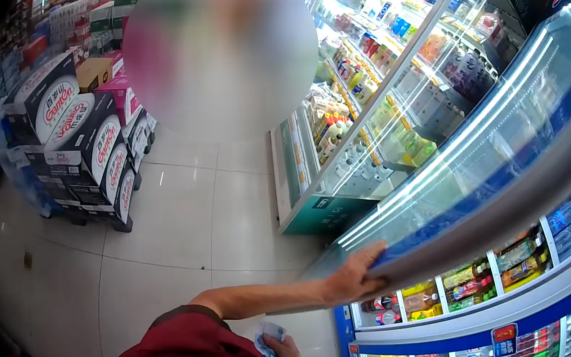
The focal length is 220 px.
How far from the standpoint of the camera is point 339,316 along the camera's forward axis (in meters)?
1.166

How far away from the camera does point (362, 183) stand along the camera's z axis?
1104 millimetres

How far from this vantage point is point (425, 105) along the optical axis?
0.757 m

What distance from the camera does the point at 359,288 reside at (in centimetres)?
33.7

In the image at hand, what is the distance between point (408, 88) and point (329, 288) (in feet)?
3.017

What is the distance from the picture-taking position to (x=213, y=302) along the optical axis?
330 millimetres

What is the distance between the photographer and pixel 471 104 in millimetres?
657

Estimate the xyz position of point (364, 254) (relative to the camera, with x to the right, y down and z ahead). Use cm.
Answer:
(14.5, 14.0, 37.5)

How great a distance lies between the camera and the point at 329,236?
1.465 m

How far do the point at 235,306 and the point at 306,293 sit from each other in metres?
0.132

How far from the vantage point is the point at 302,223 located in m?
1.289

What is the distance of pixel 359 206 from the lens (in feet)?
4.079

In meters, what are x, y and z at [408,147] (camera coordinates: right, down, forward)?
(0.550, -0.143, 0.877)

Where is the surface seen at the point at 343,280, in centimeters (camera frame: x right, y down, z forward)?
(9.9, 17.9, 34.8)

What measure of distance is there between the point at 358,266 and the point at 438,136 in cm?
84.3

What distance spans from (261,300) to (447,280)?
839 millimetres
